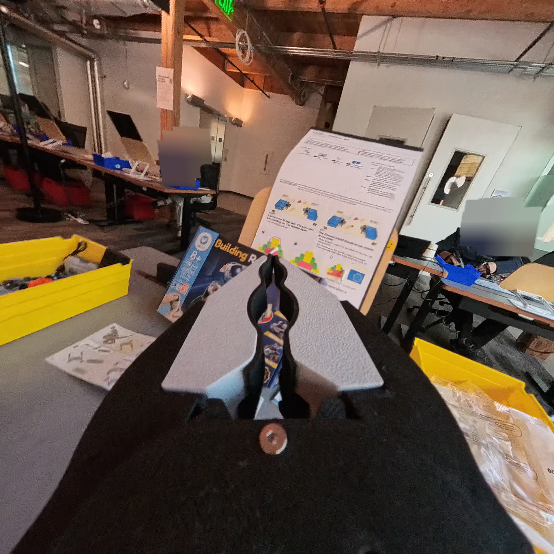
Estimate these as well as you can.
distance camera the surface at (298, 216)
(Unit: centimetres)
53.2
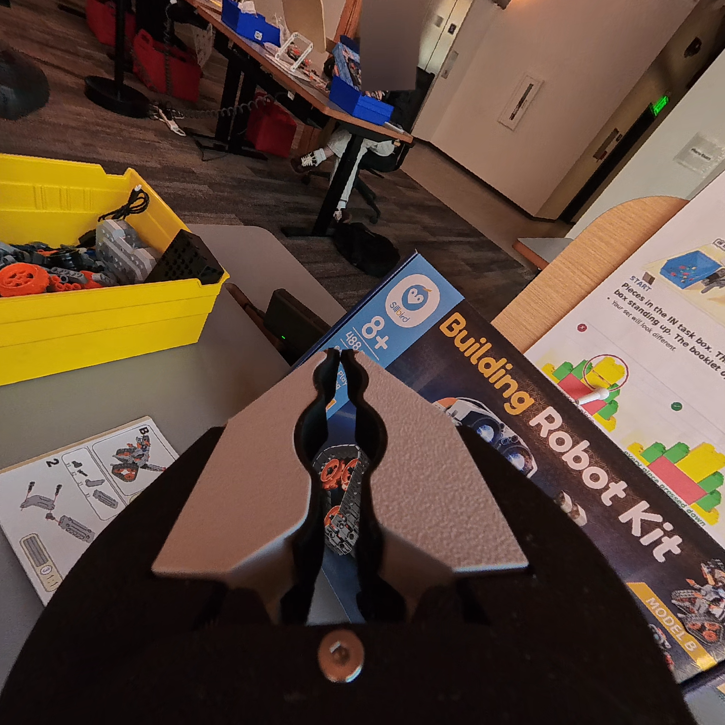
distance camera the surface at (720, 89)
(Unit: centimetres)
321.9
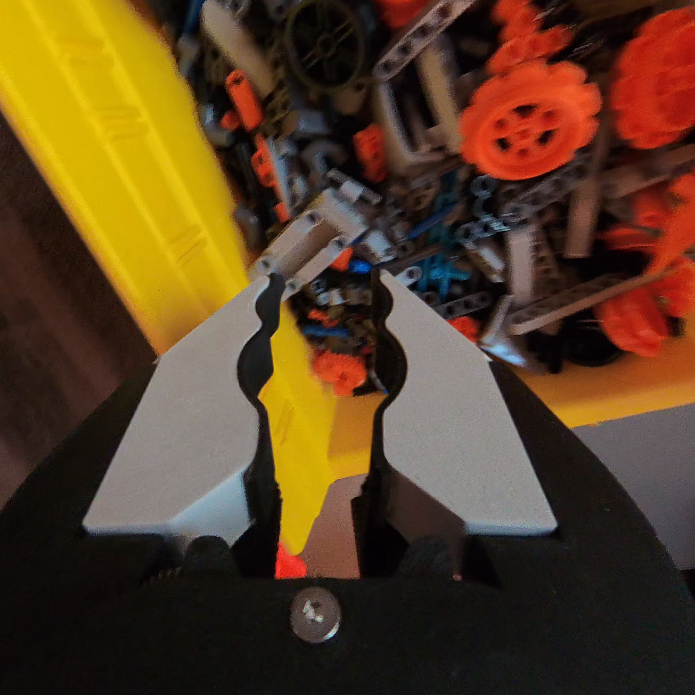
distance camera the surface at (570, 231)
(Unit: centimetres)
17.9
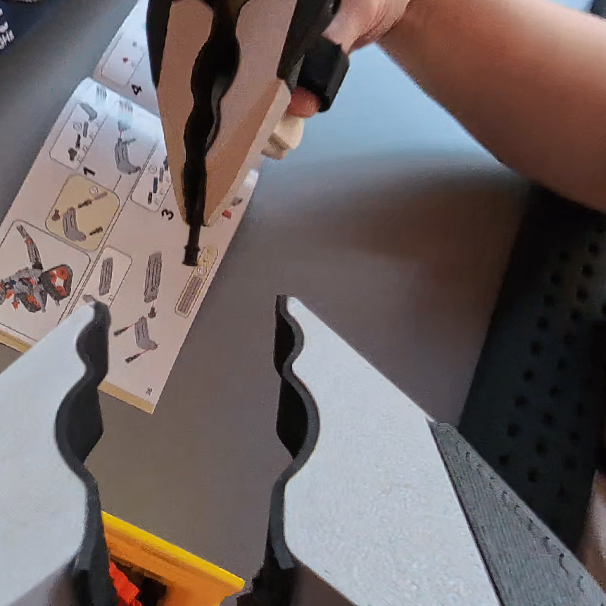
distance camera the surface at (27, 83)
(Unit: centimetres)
34.0
